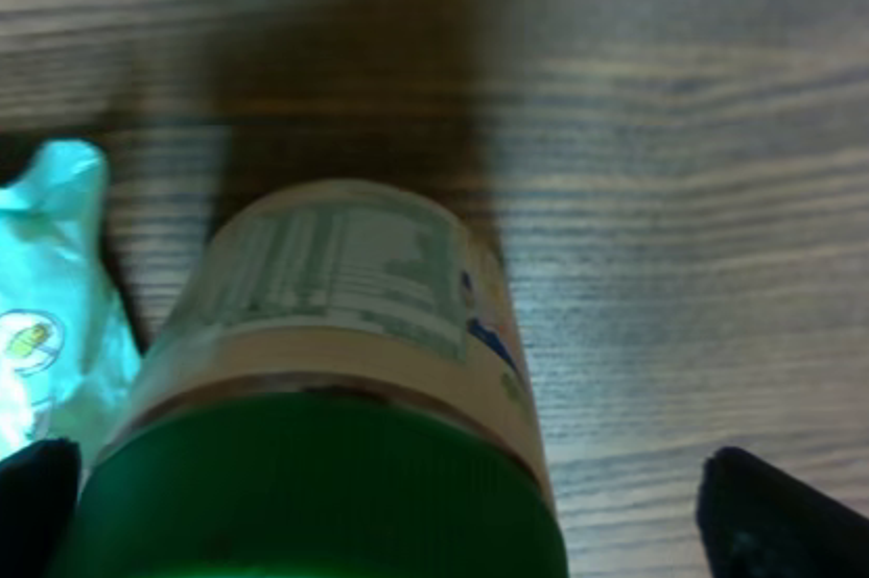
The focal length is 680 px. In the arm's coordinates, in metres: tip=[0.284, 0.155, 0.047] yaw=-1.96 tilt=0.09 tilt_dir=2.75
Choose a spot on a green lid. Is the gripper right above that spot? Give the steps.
Green lid: pixel (326, 493)
Going straight down, the gripper lands at: (394, 270)
Error right in the picture ~ -0.005 m
Error up in the picture ~ 0.024 m (measured in the arm's xy plane; from this camera angle, the point appears below the landing spot)
Picture right, in the arm's axes = (cos(yaw), sin(yaw)) = (cos(-1.96), sin(-1.96)) = (-0.379, -0.925)
Picture up, in the arm's axes = (-sin(yaw), cos(yaw)) = (0.925, -0.379)
Move = error right * picture right + error up * picture up = -0.005 * (-0.379, -0.925) + 0.024 * (0.925, -0.379) = (0.024, -0.004) m
New position = tip + move = (0.284, 0.155) + (0.024, -0.004) = (0.308, 0.151) m
Distance to move = sqrt(0.024**2 + (-0.004)**2) = 0.024 m
Lined up (within 0.02 m)? 0.024 >= 0.02, so no
